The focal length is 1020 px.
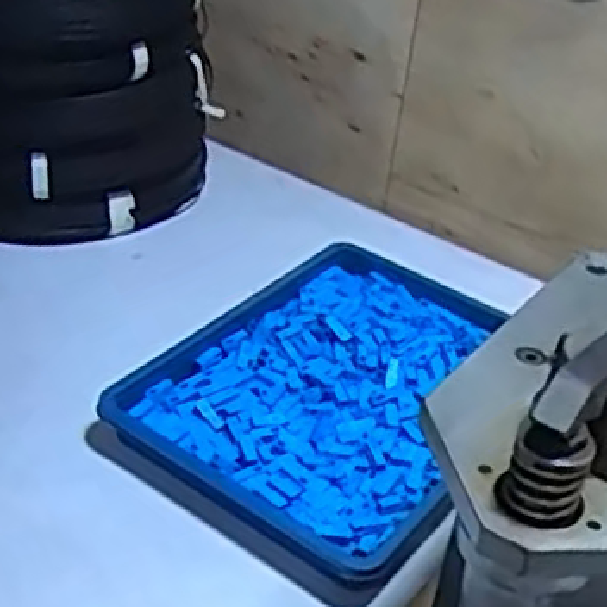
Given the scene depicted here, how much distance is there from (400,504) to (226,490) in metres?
0.12

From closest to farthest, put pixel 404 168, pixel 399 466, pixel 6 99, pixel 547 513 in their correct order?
pixel 547 513
pixel 399 466
pixel 6 99
pixel 404 168

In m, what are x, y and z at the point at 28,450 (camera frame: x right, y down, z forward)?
(-0.192, 0.103, 0.702)

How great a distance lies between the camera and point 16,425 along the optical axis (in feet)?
2.36

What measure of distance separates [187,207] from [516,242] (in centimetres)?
35.1

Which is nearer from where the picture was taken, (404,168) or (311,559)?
(311,559)

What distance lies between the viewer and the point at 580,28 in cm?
96.9

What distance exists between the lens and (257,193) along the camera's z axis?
3.440 feet

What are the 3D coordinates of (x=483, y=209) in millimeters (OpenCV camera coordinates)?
(190, -99, 1099)

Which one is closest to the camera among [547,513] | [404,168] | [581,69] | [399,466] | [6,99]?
[547,513]

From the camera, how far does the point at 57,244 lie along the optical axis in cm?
92.7

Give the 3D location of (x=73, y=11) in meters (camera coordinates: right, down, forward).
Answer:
(-0.181, -0.229, 0.804)

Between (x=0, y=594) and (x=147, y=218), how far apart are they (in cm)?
44.0

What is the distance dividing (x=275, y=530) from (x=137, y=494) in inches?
3.90

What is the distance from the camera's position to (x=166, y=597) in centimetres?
61.2

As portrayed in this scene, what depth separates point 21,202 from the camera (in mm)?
904

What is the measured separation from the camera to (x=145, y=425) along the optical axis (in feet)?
2.33

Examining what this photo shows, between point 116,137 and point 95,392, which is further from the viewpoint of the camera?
point 116,137

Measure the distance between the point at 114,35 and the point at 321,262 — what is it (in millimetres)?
253

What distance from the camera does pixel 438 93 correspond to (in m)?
1.08

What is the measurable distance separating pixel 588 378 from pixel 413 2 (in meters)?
0.72

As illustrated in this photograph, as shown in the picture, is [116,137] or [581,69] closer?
[116,137]

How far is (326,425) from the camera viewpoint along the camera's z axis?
2.448 ft
